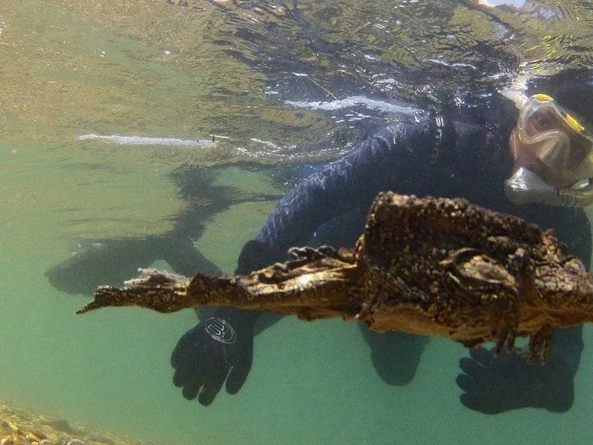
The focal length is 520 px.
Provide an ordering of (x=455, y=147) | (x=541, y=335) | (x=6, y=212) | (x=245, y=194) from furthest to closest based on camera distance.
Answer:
1. (x=6, y=212)
2. (x=245, y=194)
3. (x=455, y=147)
4. (x=541, y=335)

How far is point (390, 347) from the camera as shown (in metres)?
10.4

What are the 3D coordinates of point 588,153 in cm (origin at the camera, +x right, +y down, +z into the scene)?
(302, -71, 515)

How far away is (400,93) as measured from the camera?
9775 mm

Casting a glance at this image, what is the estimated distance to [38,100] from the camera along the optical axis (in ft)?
40.5

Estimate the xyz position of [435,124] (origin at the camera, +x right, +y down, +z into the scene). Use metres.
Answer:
(1.84, -1.30, 6.74)

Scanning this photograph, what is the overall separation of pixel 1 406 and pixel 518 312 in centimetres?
1077

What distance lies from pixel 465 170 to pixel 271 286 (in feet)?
17.2

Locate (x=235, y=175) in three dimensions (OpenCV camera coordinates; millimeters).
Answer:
(-1757, -1386, 15311)

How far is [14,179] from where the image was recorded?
63.5ft

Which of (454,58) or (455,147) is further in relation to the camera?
(454,58)

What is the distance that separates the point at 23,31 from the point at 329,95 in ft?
18.3

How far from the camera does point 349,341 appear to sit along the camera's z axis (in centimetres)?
4444

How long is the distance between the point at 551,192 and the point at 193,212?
1563 cm

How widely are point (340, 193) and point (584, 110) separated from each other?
4.26 metres

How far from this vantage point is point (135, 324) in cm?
5776

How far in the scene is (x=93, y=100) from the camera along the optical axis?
1194 centimetres

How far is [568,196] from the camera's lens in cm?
503

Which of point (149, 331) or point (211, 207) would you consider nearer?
point (211, 207)

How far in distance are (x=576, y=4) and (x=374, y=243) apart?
7272 millimetres

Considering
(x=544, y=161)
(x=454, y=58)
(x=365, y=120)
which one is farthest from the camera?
(x=365, y=120)

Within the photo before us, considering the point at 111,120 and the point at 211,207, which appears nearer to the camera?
the point at 111,120

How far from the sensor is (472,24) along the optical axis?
7.57 m
